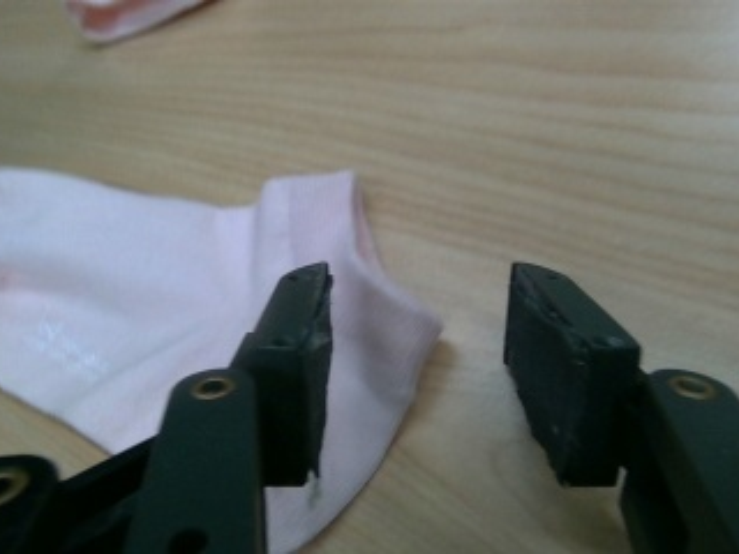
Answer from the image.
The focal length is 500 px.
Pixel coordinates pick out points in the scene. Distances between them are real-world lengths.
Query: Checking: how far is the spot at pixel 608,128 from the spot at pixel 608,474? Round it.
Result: 10 centimetres
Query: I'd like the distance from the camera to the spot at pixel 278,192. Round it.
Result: 14 centimetres
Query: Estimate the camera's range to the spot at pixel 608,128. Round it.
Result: 13 centimetres
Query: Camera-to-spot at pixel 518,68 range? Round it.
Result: 15 centimetres
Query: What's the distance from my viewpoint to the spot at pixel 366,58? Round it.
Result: 18 centimetres
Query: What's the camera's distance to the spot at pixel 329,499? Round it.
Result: 11 centimetres
